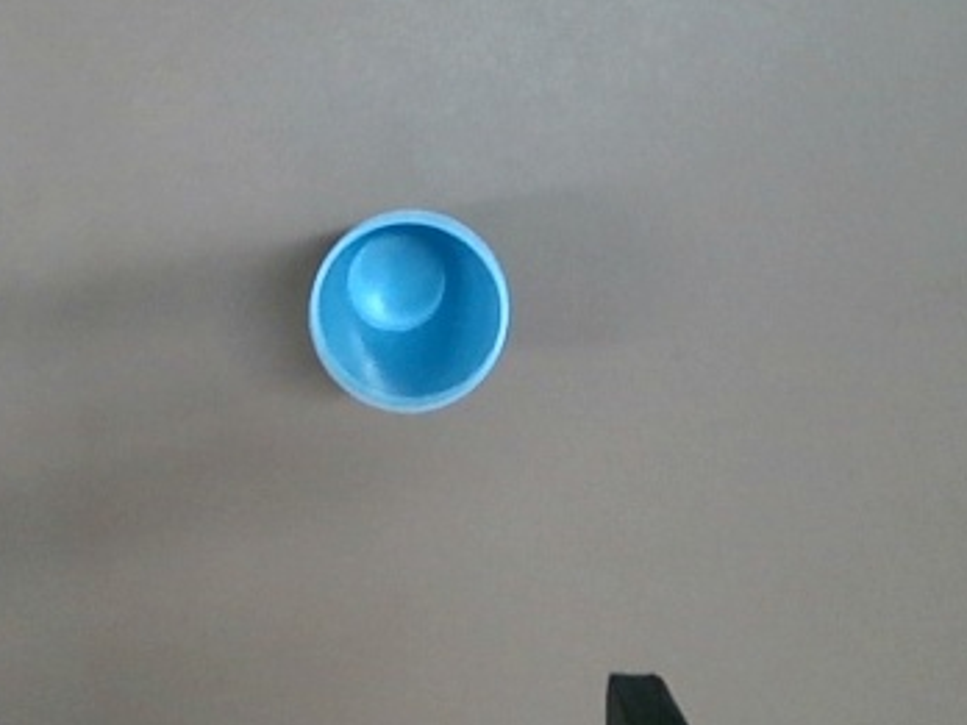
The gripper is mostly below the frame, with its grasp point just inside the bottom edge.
### To get the tool pointing straight at the upright cup seen at 412,315, which way do I go and by how much?
(a) 3.6cm to the left; 1.4cm up
(b) 3.6cm to the right; 1.4cm up
(b)

### How far forward of the tool tip is the upright cup seen at 412,315, along the tool axis?
(a) 36.1cm
(b) 73.4cm
(a)

